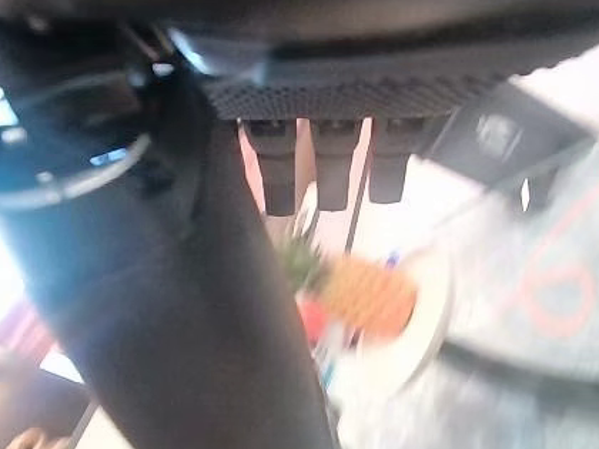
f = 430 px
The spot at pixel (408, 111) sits 8 cm from the camera.
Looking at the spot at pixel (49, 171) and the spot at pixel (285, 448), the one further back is the spot at pixel (285, 448).
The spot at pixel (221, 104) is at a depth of 8 cm.
